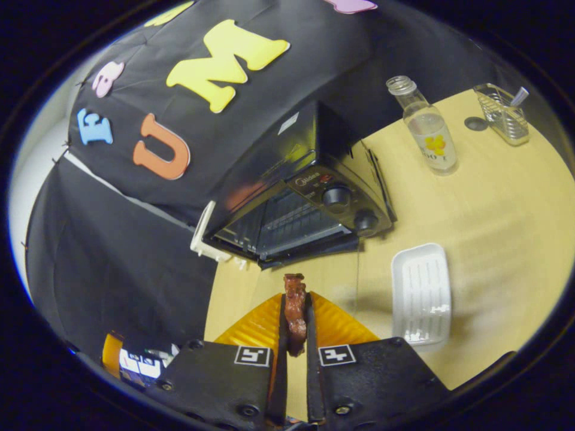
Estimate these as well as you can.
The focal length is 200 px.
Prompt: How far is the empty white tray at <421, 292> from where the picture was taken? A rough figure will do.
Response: approx. 7 in

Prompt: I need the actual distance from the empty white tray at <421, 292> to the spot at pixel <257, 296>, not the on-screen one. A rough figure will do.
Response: approx. 15 in

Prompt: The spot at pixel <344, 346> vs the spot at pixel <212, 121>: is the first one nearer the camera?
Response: yes

